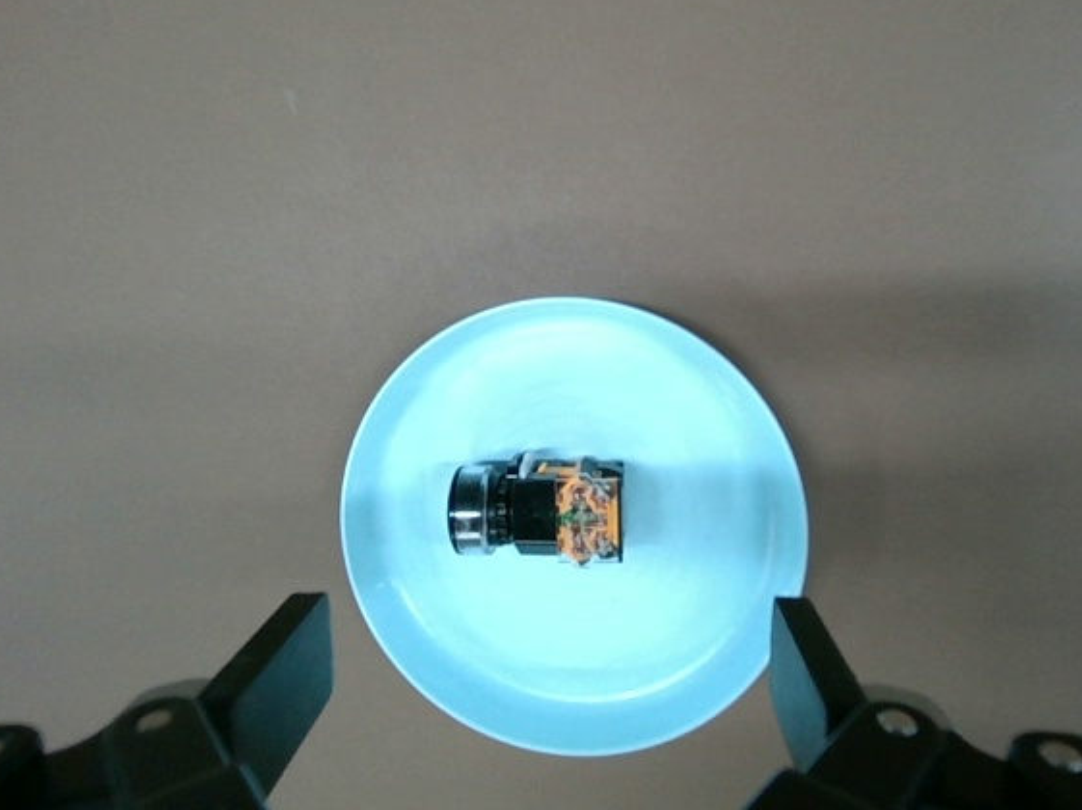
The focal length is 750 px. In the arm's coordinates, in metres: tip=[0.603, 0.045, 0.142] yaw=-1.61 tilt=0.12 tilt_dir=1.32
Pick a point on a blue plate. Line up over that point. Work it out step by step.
Blue plate: at (747, 465)
Spot straight below the gripper: (608, 502)
Offset right in the image ≈ 0.053 m
Offset up in the image ≈ 0.010 m
Image right, in the arm's axes = (cos(yaw), sin(yaw)) = (cos(-1.61), sin(-1.61)) = (-0.039, -0.999)
Image up, in the arm's axes = (-sin(yaw), cos(yaw)) = (0.999, -0.039)
Move = offset right × image right + offset up × image up = 0.053 × (-0.039, -0.999) + 0.010 × (0.999, -0.039) = (0.008, -0.053) m
Goal = tip + move = (0.603, 0.045) + (0.008, -0.053) = (0.611, -0.008) m
Distance to move = √(0.008² + (-0.053)²) = 0.054 m
Lined up to begin with (within 0.02 m)? 0.054 ≥ 0.02, so no
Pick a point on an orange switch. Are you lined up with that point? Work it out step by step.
Orange switch: at (556, 513)
Spot straight below the gripper: (608, 502)
Offset right in the image ≈ -0.020 m
Offset up in the image ≈ -0.005 m
Image right, in the arm's axes = (cos(yaw), sin(yaw)) = (cos(-1.61), sin(-1.61)) = (-0.039, -0.999)
Image up, in the arm's axes = (-sin(yaw), cos(yaw)) = (0.999, -0.039)
Move = offset right × image right + offset up × image up = -0.020 × (-0.039, -0.999) + (-0.005) × (0.999, -0.039) = (-0.004, 0.020) m
Goal = tip + move = (0.603, 0.045) + (-0.004, 0.020) = (0.599, 0.065) m
Distance to move = √((-0.004)² + 0.020²) = 0.02040 m
Lined up (within 0.02 m)? 0.02040 ≥ 0.02, so no
